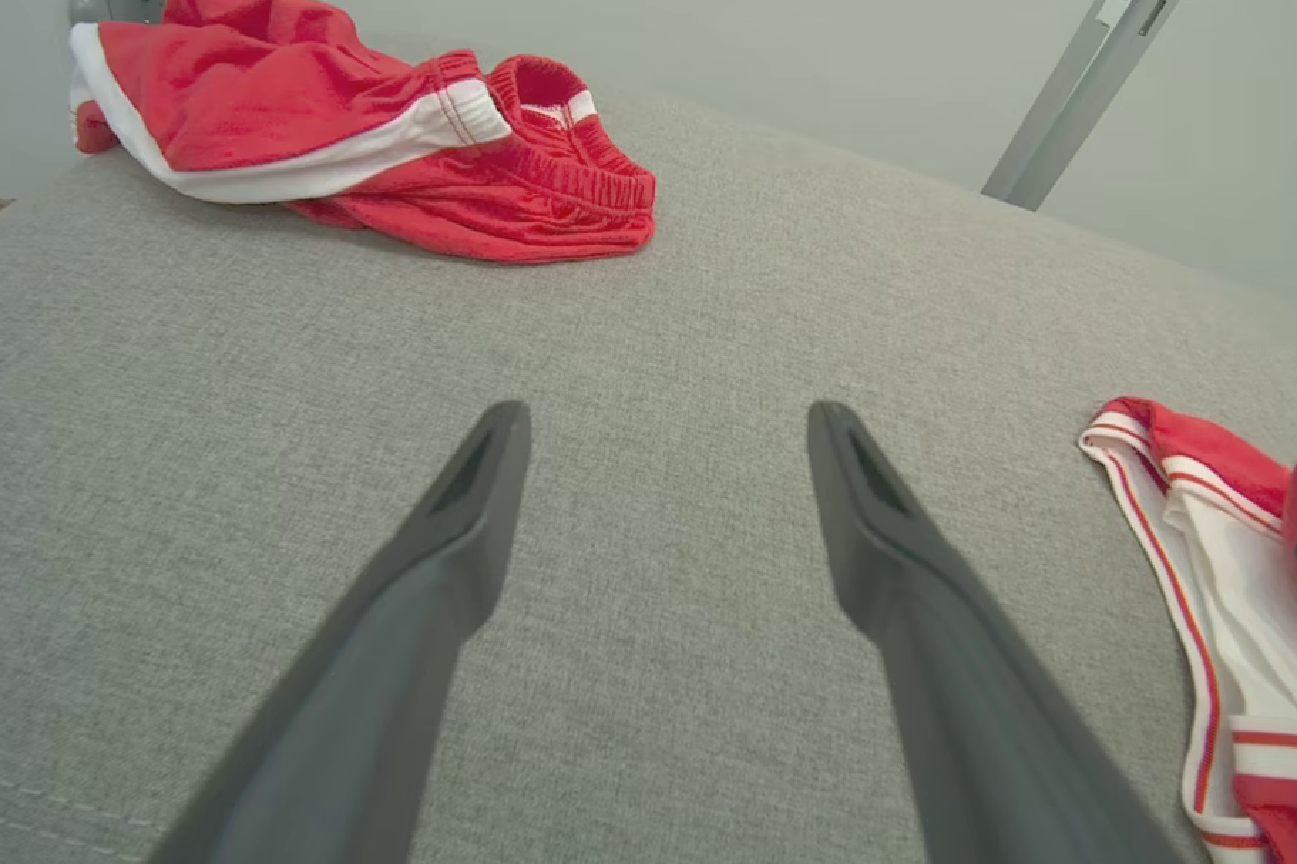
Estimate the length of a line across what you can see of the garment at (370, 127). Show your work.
Real span ≈ 26.2 cm
Edge pixels: (71, 41), (650, 209)
Span in pixels = √((650 − 71)² + (209 − 41)²) = 603 px
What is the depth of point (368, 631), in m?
0.07
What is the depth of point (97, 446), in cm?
19.3
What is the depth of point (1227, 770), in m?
0.20
